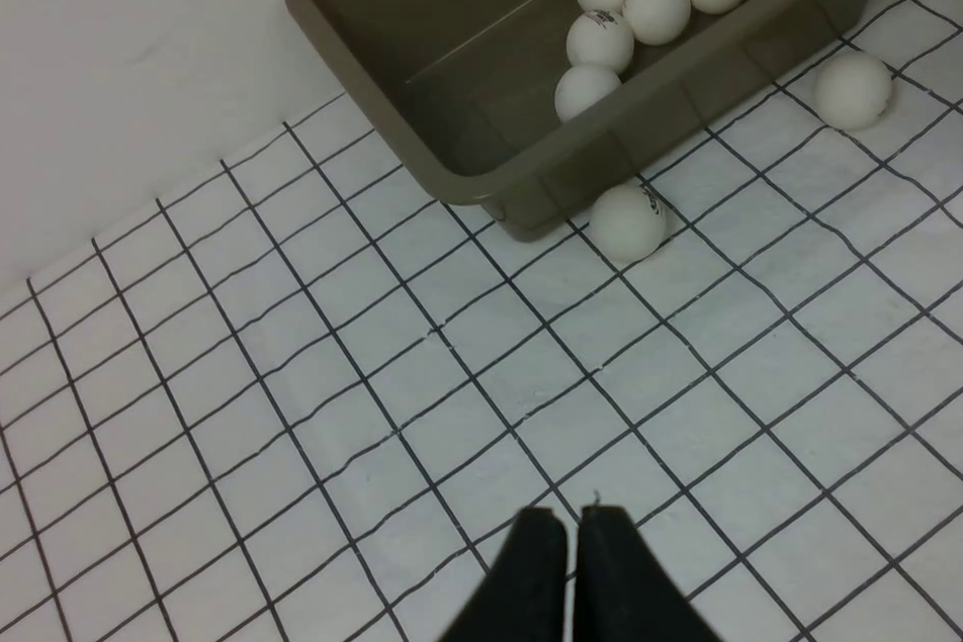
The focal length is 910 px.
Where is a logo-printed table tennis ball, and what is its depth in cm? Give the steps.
Pixel: (601, 38)
Edge pixels: (568, 34), (633, 45)
Size in the image = √((633 − 568)² + (45 − 34)²) = 66 px
Real size ≈ 3.8 cm
Distance from the camera = focal length × real size / size in the image = 910 × 3.8 / 66 = 52.4 cm
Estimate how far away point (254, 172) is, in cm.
58.5
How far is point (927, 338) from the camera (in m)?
0.425
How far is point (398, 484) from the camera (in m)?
0.452
